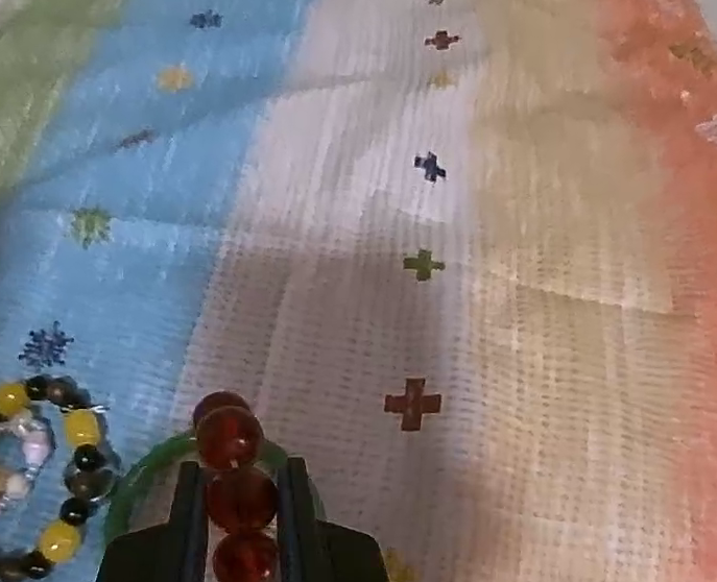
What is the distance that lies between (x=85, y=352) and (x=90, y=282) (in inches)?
1.29

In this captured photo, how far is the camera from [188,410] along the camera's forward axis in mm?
217

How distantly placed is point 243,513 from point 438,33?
1.049 feet

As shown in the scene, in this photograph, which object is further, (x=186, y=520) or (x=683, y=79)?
(x=683, y=79)

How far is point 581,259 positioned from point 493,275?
0.147 ft

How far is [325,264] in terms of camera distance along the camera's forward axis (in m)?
0.255

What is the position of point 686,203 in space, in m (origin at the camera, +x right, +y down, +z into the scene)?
(0.170, -0.046, 0.299)

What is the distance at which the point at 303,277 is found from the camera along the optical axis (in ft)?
0.824

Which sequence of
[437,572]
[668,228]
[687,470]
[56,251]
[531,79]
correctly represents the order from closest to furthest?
1. [437,572]
2. [687,470]
3. [56,251]
4. [668,228]
5. [531,79]

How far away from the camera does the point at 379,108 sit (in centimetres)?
30.9

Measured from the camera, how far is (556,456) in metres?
0.217

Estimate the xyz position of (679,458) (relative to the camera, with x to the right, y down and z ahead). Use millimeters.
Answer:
(127, 61, 221)

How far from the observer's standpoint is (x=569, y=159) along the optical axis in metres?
0.305

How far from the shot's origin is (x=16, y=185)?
275 millimetres

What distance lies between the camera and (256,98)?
31.4 centimetres

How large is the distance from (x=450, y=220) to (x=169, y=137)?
5.40 inches

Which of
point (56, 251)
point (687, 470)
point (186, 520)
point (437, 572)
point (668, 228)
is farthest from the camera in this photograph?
point (668, 228)

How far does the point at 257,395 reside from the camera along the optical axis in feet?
0.729

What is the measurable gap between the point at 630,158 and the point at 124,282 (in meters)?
0.257

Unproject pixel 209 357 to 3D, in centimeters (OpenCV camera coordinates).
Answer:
(-5.4, 2.4, 23.0)

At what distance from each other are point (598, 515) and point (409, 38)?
0.900 feet

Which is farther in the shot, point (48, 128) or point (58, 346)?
point (48, 128)

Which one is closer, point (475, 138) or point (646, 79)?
point (475, 138)
